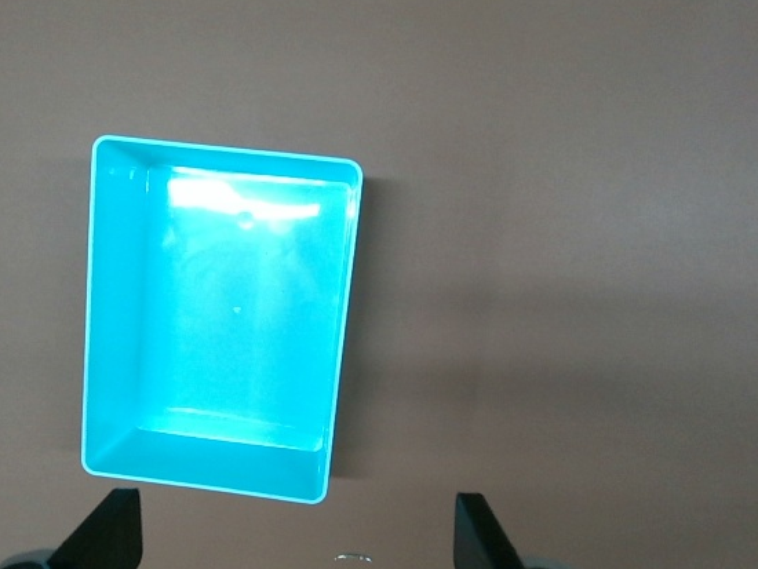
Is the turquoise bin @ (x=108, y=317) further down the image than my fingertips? No.
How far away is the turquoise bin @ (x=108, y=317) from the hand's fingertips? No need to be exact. 42 cm.
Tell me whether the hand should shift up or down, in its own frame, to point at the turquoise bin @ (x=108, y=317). Up.
